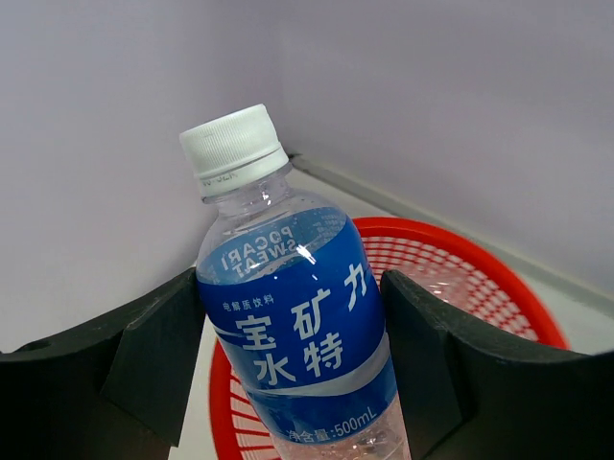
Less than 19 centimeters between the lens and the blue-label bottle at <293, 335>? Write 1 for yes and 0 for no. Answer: 1
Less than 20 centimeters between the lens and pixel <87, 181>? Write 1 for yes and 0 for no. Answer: 0
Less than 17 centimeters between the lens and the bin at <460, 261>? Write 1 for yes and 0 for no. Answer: 0
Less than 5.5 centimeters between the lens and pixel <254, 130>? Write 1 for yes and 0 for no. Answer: 0
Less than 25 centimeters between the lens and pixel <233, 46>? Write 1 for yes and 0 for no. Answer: 0
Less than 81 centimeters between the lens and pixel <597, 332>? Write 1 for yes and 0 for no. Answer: 1
